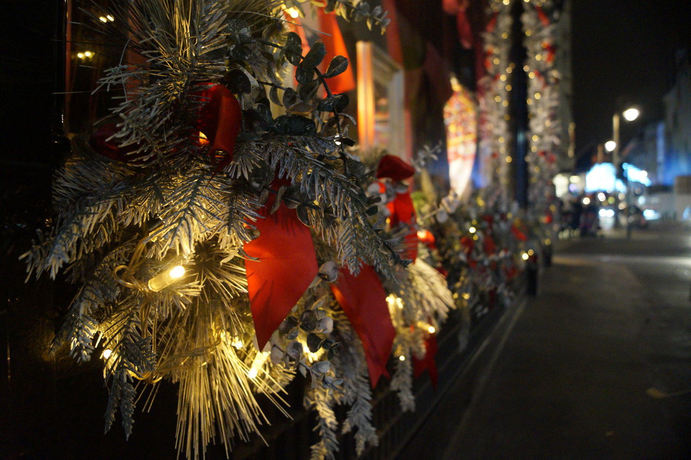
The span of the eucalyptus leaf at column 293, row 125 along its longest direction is 0.042 meters.
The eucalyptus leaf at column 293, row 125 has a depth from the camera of 0.755 meters.
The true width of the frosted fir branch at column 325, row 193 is 0.073 meters.
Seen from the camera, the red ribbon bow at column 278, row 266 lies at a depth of 0.763 meters.
